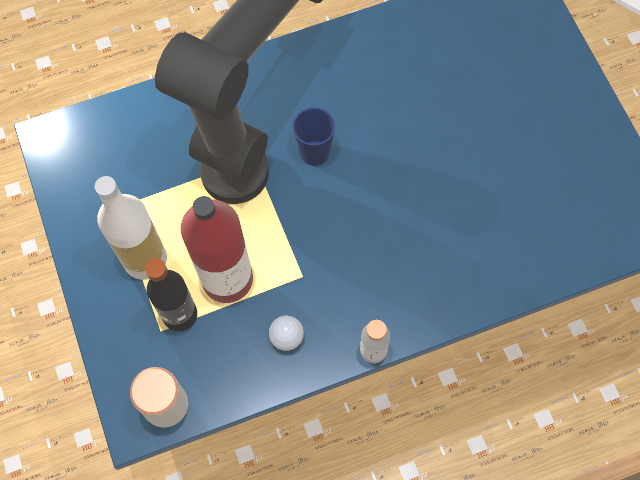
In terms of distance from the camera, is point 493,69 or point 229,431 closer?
point 493,69

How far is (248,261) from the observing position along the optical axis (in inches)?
60.55

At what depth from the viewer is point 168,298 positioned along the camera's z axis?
1449mm

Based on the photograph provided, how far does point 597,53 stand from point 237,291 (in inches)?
57.92

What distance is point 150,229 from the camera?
1496mm

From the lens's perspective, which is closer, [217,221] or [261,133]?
[217,221]

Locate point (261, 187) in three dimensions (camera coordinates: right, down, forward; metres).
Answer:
(-0.102, -0.091, 1.664)

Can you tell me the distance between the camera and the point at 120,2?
2.67 m

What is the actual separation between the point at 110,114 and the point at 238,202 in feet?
0.99

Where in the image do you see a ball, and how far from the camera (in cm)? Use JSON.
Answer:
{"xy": [286, 333], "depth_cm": 153.1}

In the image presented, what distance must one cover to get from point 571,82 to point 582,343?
78.2cm

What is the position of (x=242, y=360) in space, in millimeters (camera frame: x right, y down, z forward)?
(-127, 198, 1573)

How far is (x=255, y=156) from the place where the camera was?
5.196 feet

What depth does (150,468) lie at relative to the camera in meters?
2.21

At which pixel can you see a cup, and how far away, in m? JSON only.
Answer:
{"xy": [313, 132], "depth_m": 1.688}

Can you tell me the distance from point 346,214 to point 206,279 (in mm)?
295

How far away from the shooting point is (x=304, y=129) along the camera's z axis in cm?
166.9

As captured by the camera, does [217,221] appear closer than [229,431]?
Yes

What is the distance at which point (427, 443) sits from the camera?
2.21 meters
